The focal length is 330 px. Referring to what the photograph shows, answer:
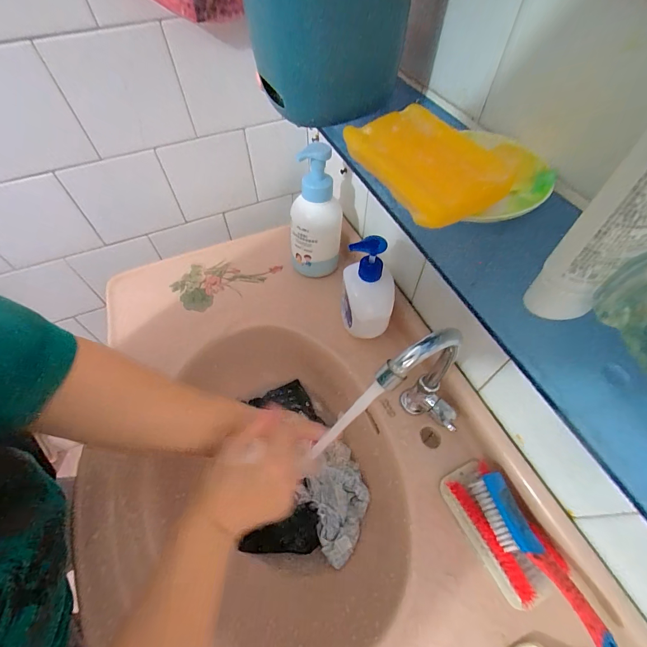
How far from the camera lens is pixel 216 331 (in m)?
0.515

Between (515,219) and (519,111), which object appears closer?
(515,219)

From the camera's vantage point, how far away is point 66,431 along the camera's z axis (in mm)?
296

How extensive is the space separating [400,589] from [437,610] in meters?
0.038

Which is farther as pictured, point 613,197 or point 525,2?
point 525,2

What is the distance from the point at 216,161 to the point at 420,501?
2.029ft

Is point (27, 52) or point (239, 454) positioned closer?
point (239, 454)

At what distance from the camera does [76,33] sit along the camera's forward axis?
0.397 metres

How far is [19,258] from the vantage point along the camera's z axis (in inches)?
22.13

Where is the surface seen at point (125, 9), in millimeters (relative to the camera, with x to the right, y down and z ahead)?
(-232, -368, 389)

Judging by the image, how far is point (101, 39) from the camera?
1.340 feet

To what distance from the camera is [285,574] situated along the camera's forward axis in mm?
415

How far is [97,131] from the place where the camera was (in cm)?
48.2

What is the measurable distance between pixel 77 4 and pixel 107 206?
267mm

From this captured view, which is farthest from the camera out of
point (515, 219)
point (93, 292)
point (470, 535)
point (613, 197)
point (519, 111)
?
point (93, 292)

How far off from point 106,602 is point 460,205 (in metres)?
0.468

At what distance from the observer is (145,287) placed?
21.38 inches

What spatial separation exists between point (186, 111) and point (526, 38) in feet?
1.543

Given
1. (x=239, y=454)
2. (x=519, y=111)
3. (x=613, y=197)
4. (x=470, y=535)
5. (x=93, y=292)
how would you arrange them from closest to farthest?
(x=613, y=197)
(x=519, y=111)
(x=239, y=454)
(x=470, y=535)
(x=93, y=292)

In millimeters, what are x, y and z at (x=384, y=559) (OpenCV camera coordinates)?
(72, 276, 387)

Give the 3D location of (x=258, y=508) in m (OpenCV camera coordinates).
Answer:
(-0.059, 0.169, 0.302)

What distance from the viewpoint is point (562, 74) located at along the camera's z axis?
0.218m

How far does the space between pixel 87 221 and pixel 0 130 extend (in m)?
0.158
